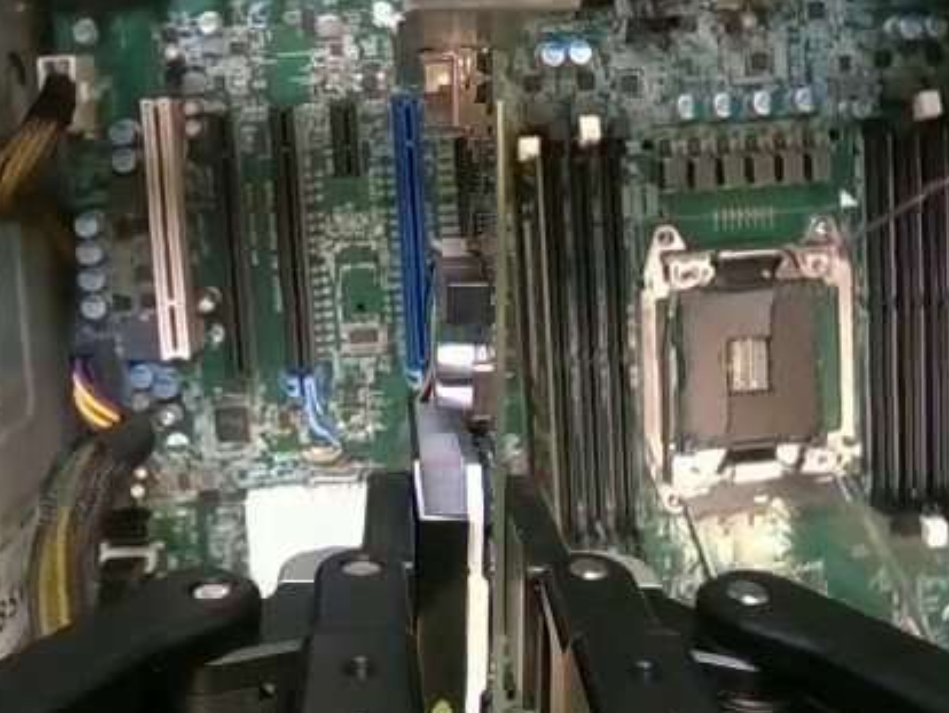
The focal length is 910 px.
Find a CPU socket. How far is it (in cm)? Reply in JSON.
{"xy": [746, 326], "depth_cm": 31.3}
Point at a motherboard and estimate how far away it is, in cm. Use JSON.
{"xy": [725, 379], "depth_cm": 31.4}
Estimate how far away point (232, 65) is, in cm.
30.5
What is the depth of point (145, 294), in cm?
30.6
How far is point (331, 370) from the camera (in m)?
0.312
